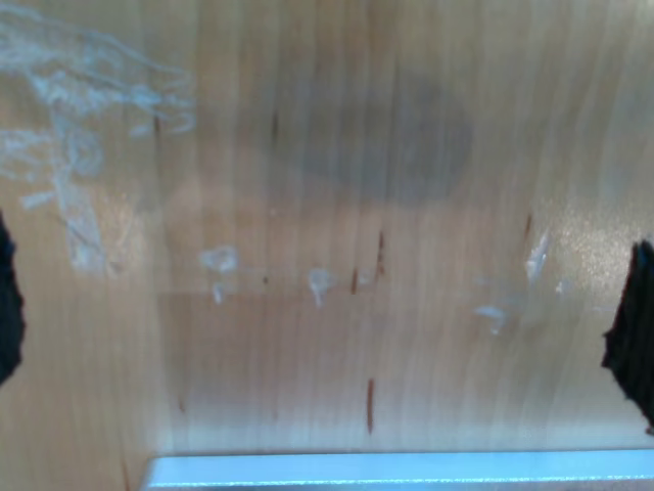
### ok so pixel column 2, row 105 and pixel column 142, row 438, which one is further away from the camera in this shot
Pixel column 142, row 438

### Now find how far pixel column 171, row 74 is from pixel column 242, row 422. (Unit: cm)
8 cm

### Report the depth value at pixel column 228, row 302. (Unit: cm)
13 cm

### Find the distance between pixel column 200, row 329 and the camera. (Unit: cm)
13 cm

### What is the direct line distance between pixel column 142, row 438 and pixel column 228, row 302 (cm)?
4 cm

